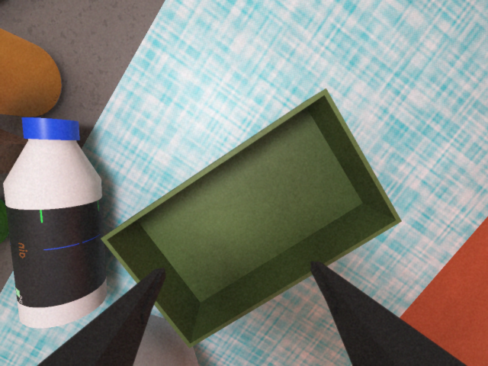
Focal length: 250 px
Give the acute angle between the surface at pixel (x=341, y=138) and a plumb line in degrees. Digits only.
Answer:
0
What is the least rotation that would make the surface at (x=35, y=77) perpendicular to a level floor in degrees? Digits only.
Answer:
0
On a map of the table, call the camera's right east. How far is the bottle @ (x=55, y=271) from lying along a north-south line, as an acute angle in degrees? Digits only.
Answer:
7
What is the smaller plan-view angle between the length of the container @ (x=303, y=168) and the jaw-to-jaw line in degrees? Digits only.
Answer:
32
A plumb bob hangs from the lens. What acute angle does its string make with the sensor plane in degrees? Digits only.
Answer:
80
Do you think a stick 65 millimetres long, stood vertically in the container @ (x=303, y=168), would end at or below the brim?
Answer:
no
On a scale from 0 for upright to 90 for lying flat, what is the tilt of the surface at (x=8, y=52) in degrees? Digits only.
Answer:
0
